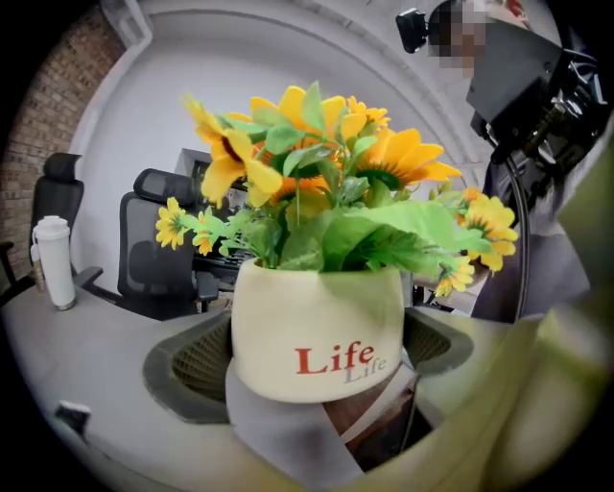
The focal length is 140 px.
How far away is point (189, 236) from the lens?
25.18 inches

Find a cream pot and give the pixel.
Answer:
(317, 326)
